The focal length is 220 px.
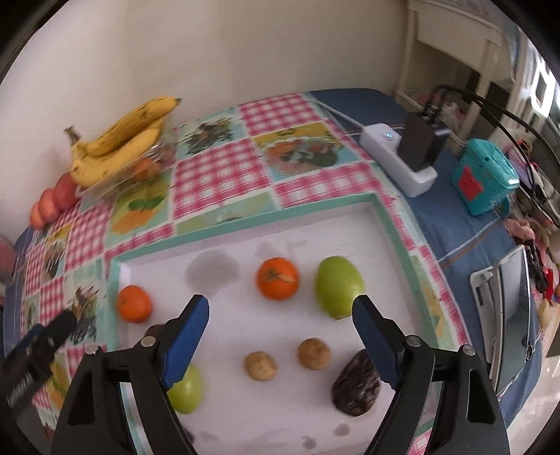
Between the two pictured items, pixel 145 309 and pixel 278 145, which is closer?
pixel 145 309

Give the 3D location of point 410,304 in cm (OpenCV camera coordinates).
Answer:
(11.9, 5.8, 16.3)

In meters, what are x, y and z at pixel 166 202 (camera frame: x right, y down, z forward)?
(-0.146, -0.049, 0.248)

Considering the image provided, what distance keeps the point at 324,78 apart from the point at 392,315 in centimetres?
44.5

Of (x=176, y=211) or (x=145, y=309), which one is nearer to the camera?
(x=145, y=309)

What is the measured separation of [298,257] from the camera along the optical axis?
201 mm

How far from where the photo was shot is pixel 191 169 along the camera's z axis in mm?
276

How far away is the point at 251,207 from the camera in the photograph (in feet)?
0.75

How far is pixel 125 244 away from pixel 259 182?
19.1cm

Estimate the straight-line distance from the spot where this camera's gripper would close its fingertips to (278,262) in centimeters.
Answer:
4.5

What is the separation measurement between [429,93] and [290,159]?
433 mm

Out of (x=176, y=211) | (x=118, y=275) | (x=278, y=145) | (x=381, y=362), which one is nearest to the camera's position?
(x=381, y=362)

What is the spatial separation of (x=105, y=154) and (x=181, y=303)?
0.923 ft

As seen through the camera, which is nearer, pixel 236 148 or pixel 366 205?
pixel 366 205

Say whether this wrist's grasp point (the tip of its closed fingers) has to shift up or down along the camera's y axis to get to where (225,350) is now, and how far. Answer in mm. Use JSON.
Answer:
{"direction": "down", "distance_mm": 60}

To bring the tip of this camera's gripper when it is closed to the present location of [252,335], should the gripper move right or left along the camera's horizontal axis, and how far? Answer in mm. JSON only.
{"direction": "left", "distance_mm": 24}

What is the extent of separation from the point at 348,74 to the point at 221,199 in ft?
1.30

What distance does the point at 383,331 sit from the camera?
2.94 inches

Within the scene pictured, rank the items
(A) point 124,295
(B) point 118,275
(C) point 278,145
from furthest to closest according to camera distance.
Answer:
(C) point 278,145, (B) point 118,275, (A) point 124,295

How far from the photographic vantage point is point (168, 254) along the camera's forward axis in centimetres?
20.8

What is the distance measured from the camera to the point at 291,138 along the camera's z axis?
28.9 centimetres

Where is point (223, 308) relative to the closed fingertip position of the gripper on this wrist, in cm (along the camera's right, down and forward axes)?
(-5.1, 2.5, 5.5)

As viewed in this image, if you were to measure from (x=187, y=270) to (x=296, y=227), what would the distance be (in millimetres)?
120

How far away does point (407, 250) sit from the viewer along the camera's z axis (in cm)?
16.3

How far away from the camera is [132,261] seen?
0.20 m

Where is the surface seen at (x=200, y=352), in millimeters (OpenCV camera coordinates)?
(-71, 102, 167)

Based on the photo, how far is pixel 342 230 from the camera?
209mm
